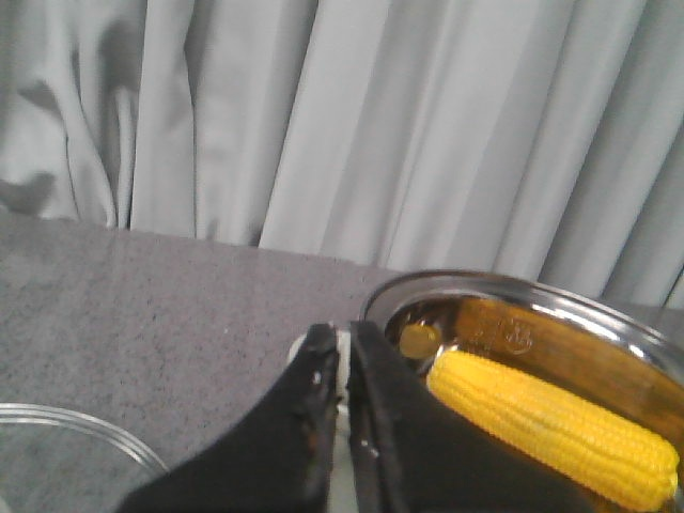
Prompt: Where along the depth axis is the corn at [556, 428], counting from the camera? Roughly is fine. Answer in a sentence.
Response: In this image, the depth of the corn at [556, 428] is roughly 33 cm.

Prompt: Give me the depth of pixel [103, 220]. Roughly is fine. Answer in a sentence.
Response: As far as I can tell, pixel [103, 220] is 66 cm from the camera.

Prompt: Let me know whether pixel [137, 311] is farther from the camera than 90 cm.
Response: No

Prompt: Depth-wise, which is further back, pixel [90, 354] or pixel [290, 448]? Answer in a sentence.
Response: Seen from the camera, of pixel [90, 354] and pixel [290, 448] the further one is pixel [90, 354].

